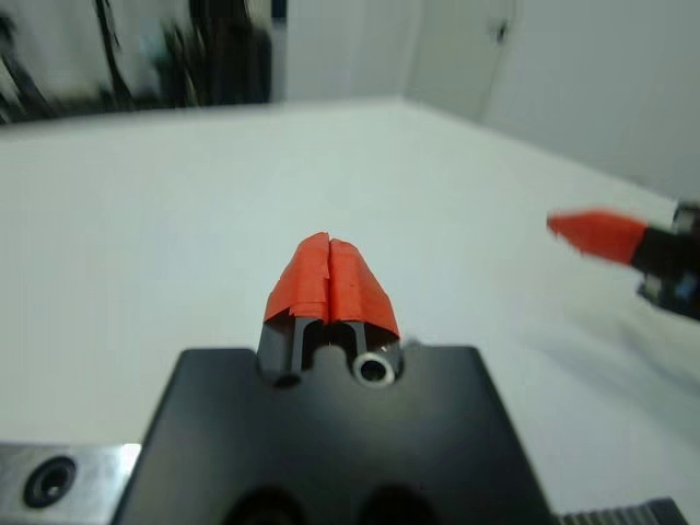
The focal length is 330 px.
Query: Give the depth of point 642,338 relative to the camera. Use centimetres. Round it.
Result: 28 cm
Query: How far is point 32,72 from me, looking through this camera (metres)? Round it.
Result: 2.89 m
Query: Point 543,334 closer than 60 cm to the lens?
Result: yep
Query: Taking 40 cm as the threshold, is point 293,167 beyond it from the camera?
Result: yep
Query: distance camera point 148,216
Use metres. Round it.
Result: 0.37 m
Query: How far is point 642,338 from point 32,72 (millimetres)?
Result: 4395 mm
